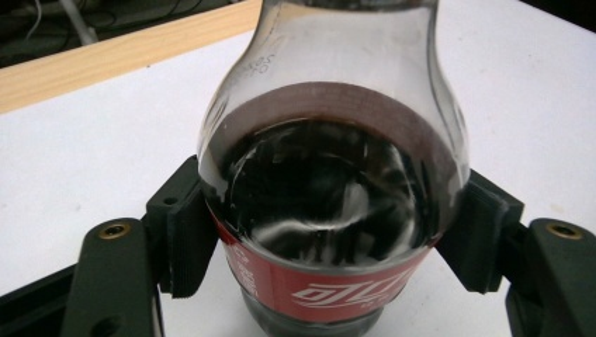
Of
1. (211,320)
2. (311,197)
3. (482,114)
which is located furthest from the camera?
(482,114)

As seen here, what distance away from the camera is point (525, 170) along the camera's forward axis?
0.200 m

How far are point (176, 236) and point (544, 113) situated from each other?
280 millimetres

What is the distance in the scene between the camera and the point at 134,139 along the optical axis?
20.6 centimetres

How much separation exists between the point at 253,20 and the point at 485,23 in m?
0.243

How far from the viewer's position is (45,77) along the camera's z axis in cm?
26.2

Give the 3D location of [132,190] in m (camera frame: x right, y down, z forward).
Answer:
(-0.099, 0.013, 0.182)

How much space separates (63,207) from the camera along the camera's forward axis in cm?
17.4

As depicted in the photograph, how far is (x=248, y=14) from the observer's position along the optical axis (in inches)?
13.20

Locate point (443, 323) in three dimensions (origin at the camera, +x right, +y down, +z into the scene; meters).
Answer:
(0.069, 0.073, 0.144)

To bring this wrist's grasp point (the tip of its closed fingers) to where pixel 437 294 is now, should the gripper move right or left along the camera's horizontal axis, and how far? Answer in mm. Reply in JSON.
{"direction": "right", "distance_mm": 60}

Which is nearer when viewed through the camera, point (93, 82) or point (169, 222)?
point (169, 222)

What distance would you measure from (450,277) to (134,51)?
0.321 meters

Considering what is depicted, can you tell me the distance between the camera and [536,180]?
0.643 ft

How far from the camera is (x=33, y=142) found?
0.201 meters

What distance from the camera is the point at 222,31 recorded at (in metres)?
0.314

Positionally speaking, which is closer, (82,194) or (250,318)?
(250,318)

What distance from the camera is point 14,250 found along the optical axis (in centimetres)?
15.8

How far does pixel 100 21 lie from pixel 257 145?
1.801 m

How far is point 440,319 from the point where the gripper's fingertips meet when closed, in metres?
0.097

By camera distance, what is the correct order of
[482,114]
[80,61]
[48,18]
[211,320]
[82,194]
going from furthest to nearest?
1. [48,18]
2. [80,61]
3. [482,114]
4. [82,194]
5. [211,320]

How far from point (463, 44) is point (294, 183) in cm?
29.9

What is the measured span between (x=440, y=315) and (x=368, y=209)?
0.376 feet

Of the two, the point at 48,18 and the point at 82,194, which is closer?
the point at 82,194

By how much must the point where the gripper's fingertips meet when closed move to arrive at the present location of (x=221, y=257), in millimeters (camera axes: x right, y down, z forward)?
(-50, 44, 47)

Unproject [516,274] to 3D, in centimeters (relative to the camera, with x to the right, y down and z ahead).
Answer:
(5.1, 2.5, 7.1)

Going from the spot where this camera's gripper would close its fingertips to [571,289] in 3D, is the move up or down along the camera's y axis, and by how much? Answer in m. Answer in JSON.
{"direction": "down", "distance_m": 0.019}
